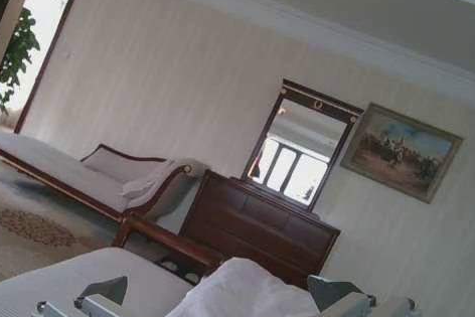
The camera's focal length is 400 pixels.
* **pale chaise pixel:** 81,169
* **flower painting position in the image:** not in frame
